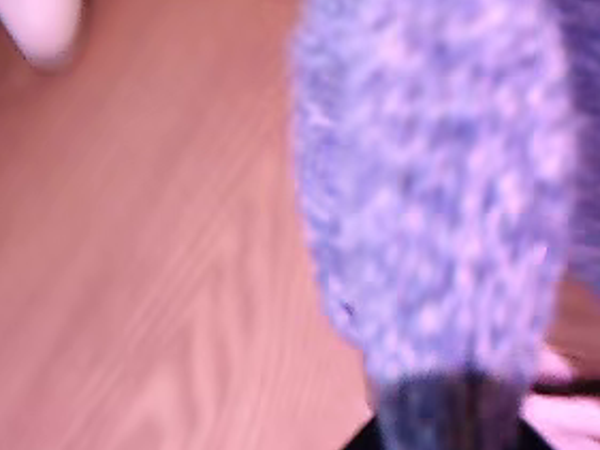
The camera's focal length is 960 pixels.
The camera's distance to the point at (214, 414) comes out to 34.1 centimeters.
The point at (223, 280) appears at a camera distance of 37.1 centimeters.
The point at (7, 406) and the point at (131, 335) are 5.0 centimeters apart.
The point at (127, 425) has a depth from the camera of 34.9 centimeters.
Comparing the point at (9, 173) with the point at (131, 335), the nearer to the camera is the point at (131, 335).
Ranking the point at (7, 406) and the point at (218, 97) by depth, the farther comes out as the point at (218, 97).
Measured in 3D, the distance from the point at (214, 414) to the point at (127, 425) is 3.2 centimeters.
